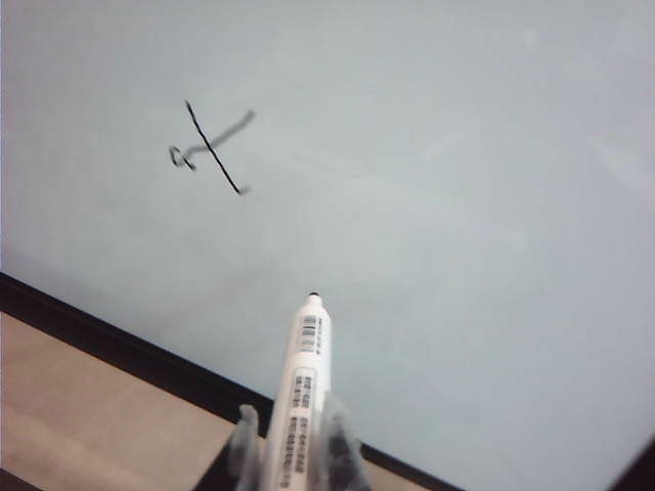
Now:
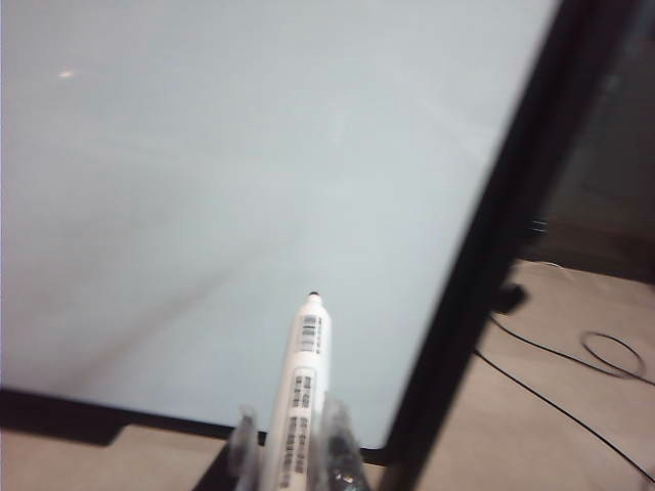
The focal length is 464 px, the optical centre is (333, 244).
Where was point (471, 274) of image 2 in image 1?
out of view
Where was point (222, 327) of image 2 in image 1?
[430, 372]
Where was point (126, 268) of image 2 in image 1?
[353, 297]
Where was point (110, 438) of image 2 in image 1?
hidden
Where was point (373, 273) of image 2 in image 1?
[615, 354]
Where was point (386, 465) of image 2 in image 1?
out of view
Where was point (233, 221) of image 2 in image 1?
[473, 272]
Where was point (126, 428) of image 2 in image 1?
hidden
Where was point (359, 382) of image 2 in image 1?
[565, 463]
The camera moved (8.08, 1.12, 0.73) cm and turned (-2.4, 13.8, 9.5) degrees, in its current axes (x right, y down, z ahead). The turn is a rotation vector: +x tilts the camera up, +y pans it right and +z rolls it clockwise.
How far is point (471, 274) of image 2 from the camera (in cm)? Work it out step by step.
Match in image 1: out of view, so can't triangulate
Depth by eye ≈ 30.6 cm
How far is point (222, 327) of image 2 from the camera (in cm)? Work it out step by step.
Match in image 1: (430, 372)
Lens distortion: small
Corrected for the turn = (430, 372) rotated by (2.4, -13.8, -9.5) degrees = (334, 340)
Shift in x = 334 - 222 = 112 px
Pixels from centre = 334 - 333 = 1 px
Depth = (focal length * move right - pixels from centre * move ahead) / shift = (464 * 8.08 - 1 * 0.73) / 112 = (3749.12 - 0.73) / 112 = 3748.39 / 112 = 33.5 cm
